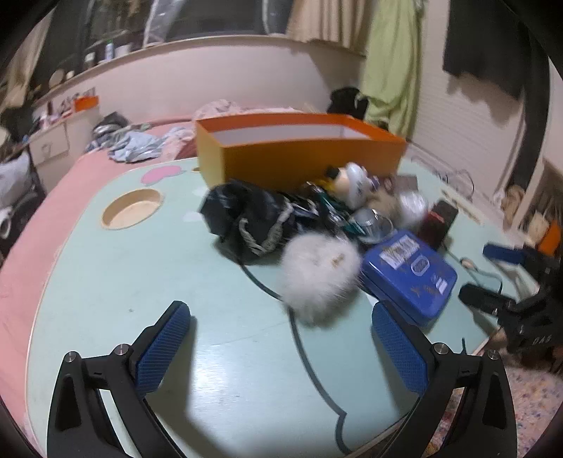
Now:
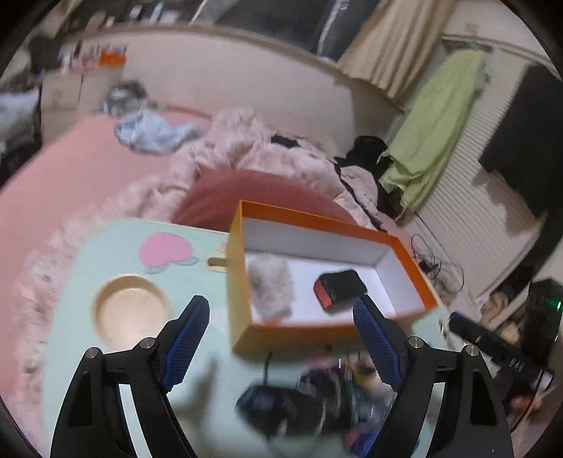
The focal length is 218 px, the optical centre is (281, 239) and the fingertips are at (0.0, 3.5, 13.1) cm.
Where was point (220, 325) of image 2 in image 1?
[200, 195]
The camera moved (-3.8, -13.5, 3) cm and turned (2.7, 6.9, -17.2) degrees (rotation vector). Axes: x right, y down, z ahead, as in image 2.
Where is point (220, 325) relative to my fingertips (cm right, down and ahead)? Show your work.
In image 1: (200, 195)
Lens distortion: too large to triangulate
Depth by eye ≈ 17.0 cm
Right of the camera ≈ -5.3 cm
Down from the camera ≈ 7.2 cm
Offset = (right, down, depth) - fingertips = (-5.3, 7.2, 17.0) - (0.0, 3.5, 13.1) = (-5.3, 3.7, 3.9) cm
Between the fingers? no
